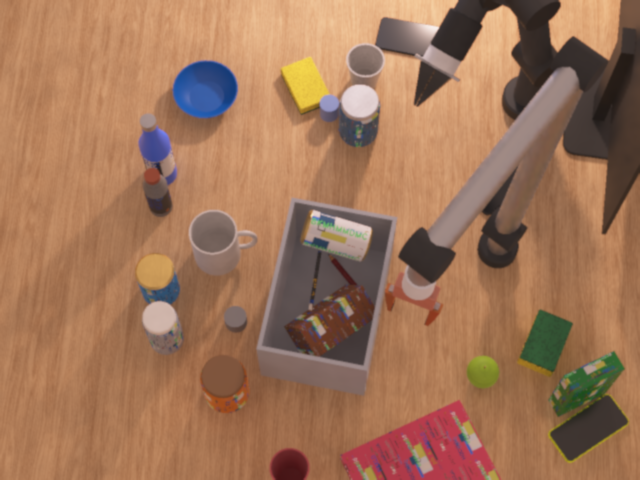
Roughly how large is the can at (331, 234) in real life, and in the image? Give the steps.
Real span ≈ 12.5 cm
Edges: (304, 226), (369, 245)
Apparent span = √((369 - 304)² + (245 - 226)²) = 68 px
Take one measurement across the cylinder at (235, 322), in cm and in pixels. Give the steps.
Real span ≈ 5.0 cm
Edges: (235, 306), (235, 332)
Apparent span = 332 - 306 = 26 px
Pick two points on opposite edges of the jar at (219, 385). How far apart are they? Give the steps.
Real span ≈ 8.3 cm
Edges: (203, 391), (246, 376)
Apparent span = √((246 - 203)² + (391 - 376)²) = 46 px
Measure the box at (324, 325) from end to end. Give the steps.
Real span ≈ 16.3 cm
Edges: (295, 345), (368, 296)
Apparent span = √((368 - 295)² + (345 - 296)²) = 88 px
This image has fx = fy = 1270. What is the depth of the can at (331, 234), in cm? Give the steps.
Distance = focal length × real span / apparent span = 1270 × 12.5 / 68 = 233.5 cm
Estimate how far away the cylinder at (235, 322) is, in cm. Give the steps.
Distance = focal length × real span / apparent span = 1270 × 5.0 / 26 = 244.2 cm
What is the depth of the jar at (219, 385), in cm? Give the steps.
Distance = focal length × real span / apparent span = 1270 × 8.3 / 46 = 229.2 cm
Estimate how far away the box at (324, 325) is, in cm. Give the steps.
Distance = focal length × real span / apparent span = 1270 × 16.3 / 88 = 235.2 cm
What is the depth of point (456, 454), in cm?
232.1
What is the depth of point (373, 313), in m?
2.33
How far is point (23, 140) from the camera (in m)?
2.60
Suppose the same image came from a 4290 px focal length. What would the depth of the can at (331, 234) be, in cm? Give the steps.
Distance = focal length × real span / apparent span = 4290 × 12.5 / 68 = 788.6 cm
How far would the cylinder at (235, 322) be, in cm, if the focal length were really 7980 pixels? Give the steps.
Distance = focal length × real span / apparent span = 7980 × 5.0 / 26 = 1534.6 cm
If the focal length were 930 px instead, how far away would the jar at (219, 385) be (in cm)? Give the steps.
Distance = focal length × real span / apparent span = 930 × 8.3 / 46 = 167.8 cm
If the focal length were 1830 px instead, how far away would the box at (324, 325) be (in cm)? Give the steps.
Distance = focal length × real span / apparent span = 1830 × 16.3 / 88 = 339.0 cm
